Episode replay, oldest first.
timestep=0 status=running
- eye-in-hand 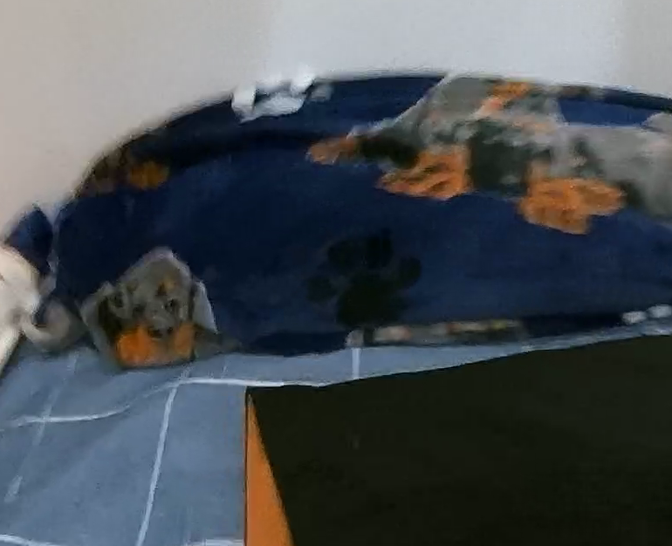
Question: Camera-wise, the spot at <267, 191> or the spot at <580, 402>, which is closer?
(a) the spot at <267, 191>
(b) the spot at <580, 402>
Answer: b

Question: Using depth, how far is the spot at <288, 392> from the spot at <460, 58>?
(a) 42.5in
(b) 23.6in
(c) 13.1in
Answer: c

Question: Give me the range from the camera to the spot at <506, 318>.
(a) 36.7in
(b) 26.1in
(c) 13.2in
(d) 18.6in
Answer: c

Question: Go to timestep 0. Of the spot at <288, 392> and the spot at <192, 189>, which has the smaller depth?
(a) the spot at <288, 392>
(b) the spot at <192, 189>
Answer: a

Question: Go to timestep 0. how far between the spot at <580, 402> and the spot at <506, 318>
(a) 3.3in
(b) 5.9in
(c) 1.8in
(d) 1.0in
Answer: a

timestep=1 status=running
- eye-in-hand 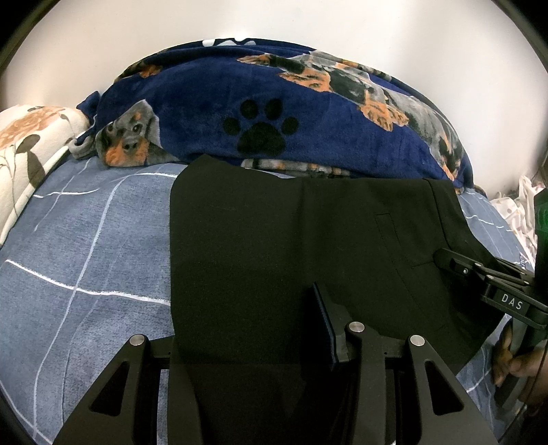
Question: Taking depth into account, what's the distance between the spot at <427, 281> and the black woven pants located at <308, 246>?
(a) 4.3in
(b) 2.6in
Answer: a

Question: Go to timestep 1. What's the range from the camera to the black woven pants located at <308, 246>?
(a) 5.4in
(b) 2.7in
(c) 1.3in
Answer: a

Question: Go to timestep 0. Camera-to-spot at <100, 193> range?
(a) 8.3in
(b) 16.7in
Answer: b

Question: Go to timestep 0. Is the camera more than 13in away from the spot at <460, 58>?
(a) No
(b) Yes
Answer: b

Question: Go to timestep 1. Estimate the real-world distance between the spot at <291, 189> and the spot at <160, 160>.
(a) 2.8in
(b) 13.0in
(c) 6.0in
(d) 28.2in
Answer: c

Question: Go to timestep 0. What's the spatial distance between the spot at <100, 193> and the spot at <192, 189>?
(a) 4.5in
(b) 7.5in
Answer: a

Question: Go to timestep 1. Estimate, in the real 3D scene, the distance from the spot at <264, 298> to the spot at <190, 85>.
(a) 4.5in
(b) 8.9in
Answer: b

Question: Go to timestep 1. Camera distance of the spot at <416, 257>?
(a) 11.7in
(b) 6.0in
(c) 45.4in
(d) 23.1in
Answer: b

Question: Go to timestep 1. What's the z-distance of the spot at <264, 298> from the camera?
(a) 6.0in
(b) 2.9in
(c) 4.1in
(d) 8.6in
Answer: c

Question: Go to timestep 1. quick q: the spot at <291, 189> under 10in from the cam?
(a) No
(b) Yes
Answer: b

